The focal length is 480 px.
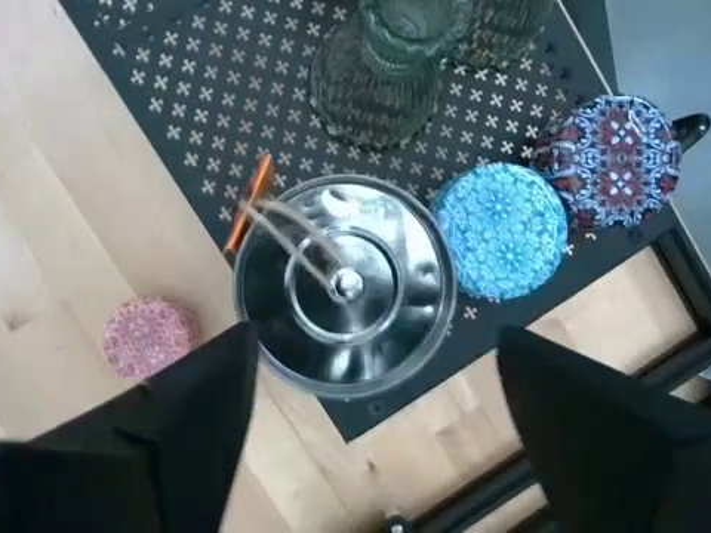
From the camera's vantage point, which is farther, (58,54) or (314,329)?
(58,54)

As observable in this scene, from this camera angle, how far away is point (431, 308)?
0.168 meters

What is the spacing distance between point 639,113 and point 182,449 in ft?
0.792

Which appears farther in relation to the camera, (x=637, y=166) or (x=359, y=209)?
(x=637, y=166)

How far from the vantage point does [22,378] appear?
361mm

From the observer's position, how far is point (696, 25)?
1.291 meters

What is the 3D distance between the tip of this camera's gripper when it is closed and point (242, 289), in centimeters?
6.9

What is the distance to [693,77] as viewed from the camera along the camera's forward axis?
1.299 m

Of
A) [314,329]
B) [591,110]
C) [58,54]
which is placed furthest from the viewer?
[58,54]

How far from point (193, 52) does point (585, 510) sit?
24.7 centimetres

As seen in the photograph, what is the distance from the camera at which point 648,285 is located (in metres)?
0.419

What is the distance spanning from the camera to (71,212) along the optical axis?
360 millimetres

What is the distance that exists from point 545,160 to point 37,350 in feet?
1.245

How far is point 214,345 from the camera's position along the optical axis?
90 mm

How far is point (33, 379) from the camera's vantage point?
0.362 meters

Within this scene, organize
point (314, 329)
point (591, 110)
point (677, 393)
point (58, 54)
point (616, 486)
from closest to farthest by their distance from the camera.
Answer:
point (616, 486), point (314, 329), point (591, 110), point (58, 54), point (677, 393)

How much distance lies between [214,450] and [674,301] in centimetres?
45.4

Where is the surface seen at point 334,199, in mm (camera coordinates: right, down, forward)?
(-8, -23, 163)

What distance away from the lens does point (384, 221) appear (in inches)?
6.59

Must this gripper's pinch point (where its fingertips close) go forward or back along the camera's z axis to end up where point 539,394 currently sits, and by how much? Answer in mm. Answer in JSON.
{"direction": "back", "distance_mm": 18}

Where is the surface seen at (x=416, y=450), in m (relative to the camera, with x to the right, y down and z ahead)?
(0.051, 0.154, 0.402)

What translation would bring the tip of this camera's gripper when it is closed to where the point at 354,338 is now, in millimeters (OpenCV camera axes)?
(-7, 6, 54)

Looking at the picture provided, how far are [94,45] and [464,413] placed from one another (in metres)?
0.365

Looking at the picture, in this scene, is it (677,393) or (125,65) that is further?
(677,393)

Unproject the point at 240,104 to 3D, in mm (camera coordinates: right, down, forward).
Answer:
(-59, -83, 242)

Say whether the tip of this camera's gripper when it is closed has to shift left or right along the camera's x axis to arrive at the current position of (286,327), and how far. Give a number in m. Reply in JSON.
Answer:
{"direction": "left", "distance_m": 0.030}

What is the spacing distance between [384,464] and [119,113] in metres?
0.351
